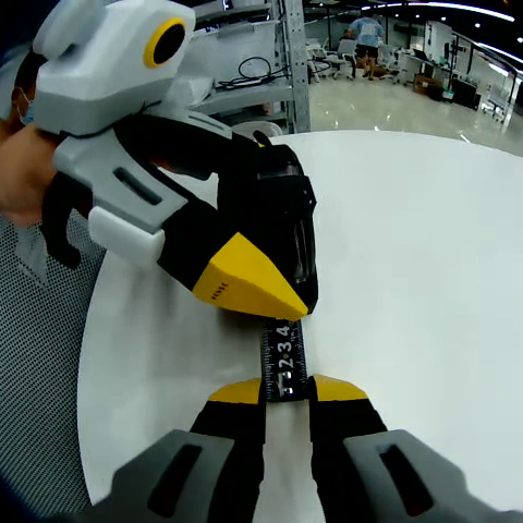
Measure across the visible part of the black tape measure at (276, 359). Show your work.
Physical size ≈ 2.2 cm
Opposite edges: (261, 361), (304, 358)
Size in pixels = sqrt((304 - 261)^2 + (361 - 358)^2) = 43 px
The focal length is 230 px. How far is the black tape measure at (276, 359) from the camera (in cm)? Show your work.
Distance from the camera = focal length * physical size / size in pixels = 230 * 2.2 / 43 = 11.8 cm
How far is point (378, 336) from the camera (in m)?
0.134
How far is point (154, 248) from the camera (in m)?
0.075
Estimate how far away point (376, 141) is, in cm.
26.0
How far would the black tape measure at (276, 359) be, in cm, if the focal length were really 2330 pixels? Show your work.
Distance from the camera = focal length * physical size / size in pixels = 2330 * 2.2 / 43 = 119.2 cm
